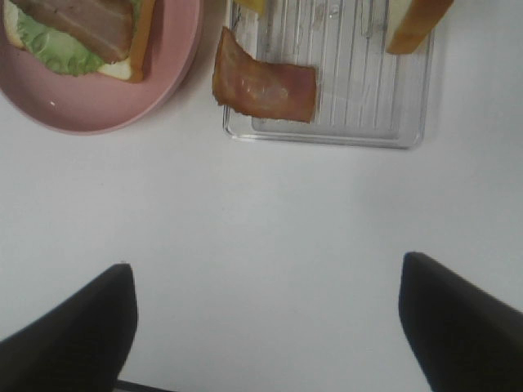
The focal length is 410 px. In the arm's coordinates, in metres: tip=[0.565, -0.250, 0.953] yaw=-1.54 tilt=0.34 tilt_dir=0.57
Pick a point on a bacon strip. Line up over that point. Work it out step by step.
Bacon strip: at (264, 90)
Going straight down, the gripper lands at: (302, 202)
Gap right in the image ≈ -0.027 m
Gap up in the image ≈ 0.084 m
Image right, in the arm's axes = (cos(yaw), sin(yaw)) = (cos(-1.54), sin(-1.54)) = (0.031, -1.000)
Image up, in the arm's axes = (-sin(yaw), cos(yaw)) = (1.000, 0.031)
Move = gap right × image right + gap up × image up = -0.027 × (0.031, -1.000) + 0.084 × (1.000, 0.031) = (0.083, 0.030) m
New position = tip + move = (0.565, -0.250) + (0.083, 0.030) = (0.648, -0.220) m
Distance to move = √(0.083² + 0.030²) = 0.088 m
Lined up already (within 0.02 m)? 0.088 ≥ 0.02, so no
